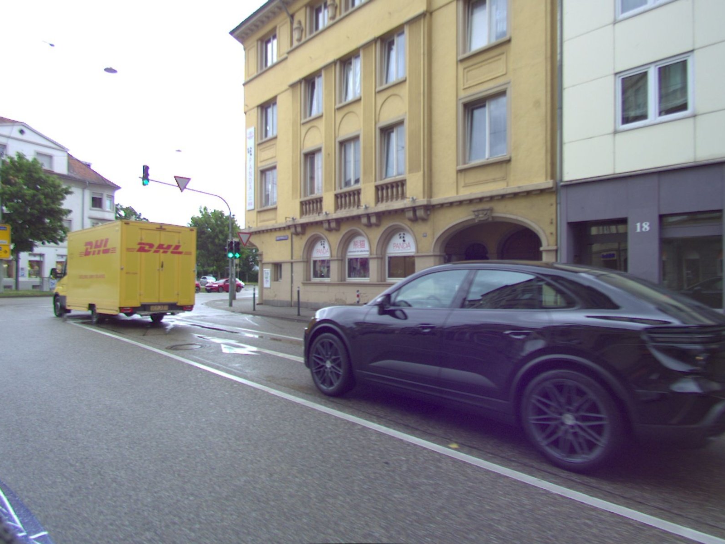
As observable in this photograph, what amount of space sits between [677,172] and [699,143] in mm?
662

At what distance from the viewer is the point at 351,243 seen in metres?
18.0

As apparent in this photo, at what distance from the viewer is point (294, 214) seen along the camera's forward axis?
779 inches

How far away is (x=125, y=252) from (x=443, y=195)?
914cm

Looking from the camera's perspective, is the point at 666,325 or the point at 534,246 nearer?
the point at 666,325

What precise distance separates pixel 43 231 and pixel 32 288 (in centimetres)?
997

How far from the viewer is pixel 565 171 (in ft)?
37.8

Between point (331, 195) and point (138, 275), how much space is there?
8248 mm

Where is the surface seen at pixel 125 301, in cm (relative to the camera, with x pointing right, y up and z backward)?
(-608, -73, -1154)

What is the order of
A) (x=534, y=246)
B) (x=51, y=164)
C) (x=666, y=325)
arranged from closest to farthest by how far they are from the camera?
(x=666, y=325), (x=534, y=246), (x=51, y=164)

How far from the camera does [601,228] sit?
13.1 metres

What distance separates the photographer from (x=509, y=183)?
12633 millimetres

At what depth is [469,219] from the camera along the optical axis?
13.7 m

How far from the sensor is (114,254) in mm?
12038

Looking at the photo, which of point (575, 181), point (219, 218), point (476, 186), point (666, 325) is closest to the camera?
point (666, 325)

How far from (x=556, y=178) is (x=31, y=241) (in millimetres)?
39703

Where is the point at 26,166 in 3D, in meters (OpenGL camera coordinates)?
(-26.40, 8.07, -35.31)

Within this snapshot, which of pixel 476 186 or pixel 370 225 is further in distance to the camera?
pixel 370 225

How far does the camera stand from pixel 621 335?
3163mm

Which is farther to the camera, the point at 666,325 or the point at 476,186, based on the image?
the point at 476,186

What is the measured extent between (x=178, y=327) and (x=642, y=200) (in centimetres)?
1187

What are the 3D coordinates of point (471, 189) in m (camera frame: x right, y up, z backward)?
(3.25, 2.40, -13.56)

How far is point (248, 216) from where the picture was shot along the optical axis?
75.7 ft
